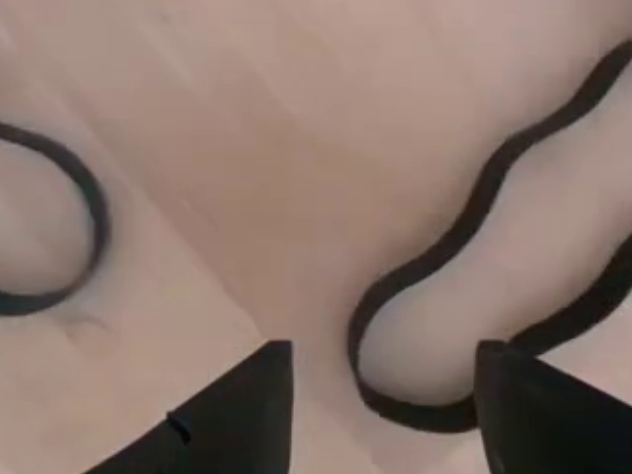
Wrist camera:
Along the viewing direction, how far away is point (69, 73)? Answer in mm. Around 175 millimetres
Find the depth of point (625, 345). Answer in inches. Around 8.0 inches
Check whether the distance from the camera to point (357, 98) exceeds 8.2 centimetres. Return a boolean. True
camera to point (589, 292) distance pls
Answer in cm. Around 19.6 centimetres
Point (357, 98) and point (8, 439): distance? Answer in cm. Around 15.0 centimetres
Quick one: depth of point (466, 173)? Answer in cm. Around 18.8 centimetres
